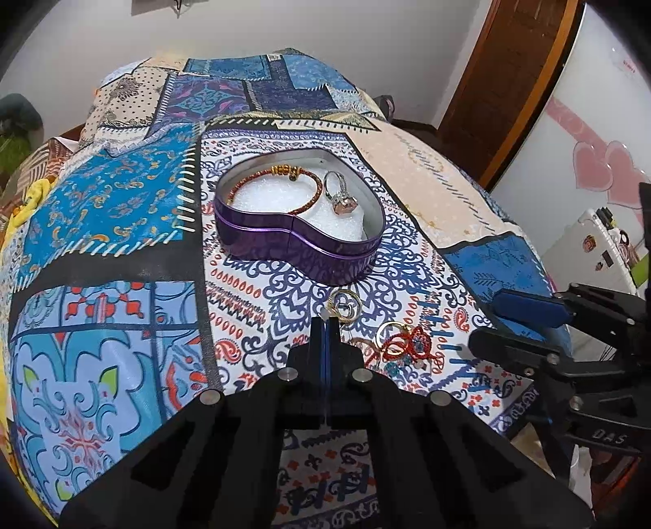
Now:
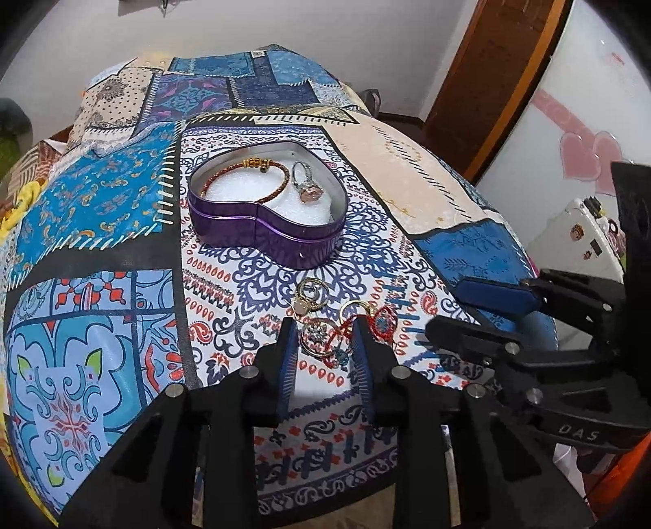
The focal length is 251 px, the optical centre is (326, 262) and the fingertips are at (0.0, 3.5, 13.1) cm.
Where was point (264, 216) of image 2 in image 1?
[299, 229]
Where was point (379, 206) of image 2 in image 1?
[408, 219]
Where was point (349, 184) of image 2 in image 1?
[377, 195]
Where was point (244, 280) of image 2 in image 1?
[276, 297]
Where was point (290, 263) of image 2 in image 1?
[324, 279]
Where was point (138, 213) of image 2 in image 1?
[156, 219]
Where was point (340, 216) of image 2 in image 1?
[378, 231]
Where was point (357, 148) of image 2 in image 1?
[381, 157]
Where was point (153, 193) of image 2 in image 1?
[172, 198]
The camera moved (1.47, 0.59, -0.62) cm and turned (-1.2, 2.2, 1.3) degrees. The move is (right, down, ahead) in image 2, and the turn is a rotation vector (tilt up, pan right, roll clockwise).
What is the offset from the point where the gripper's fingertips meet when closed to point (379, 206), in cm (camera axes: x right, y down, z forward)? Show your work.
Same point in image 1: (408, 219)
Lens distortion: too large to triangulate
Depth by eye ≈ 20.7 cm
Right of the camera ≈ 4.5 cm
Down from the camera ≈ -4.7 cm
Offset = (right, down, depth) − fingertips = (4.5, -4.7, 20.7) − (0.0, 3.5, 13.1) = (4.5, -8.2, 7.6) cm
Would closing now pinch that exact spot? no
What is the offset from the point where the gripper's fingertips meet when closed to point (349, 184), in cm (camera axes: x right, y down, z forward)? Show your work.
Same point in image 1: (377, 195)
Lens distortion: small
With the camera's turn undone = (377, 195) rotated by (1.2, -2.2, -1.3) degrees = (366, 189)
Parallax in x = 366 − 349 = 17 px
Pixels from centre = 366 − 326 = 40 px
Depth = (focal length × move right − pixels from centre × move ahead) ÷ parallax = (251 × 1.47 − 40 × (-0.62)) ÷ 17 = (368.97 − (-24.8)) ÷ 17 = 393.77 ÷ 17 = 23.2 cm
Right of the camera ≈ 2.2 cm
Down from the camera ≈ -7.4 cm
Offset = (right, down, depth) − fingertips = (2.2, -7.4, 23.2) − (0.0, 3.5, 13.1) = (2.2, -10.9, 10.1) cm
Would closing now pinch that exact spot? no
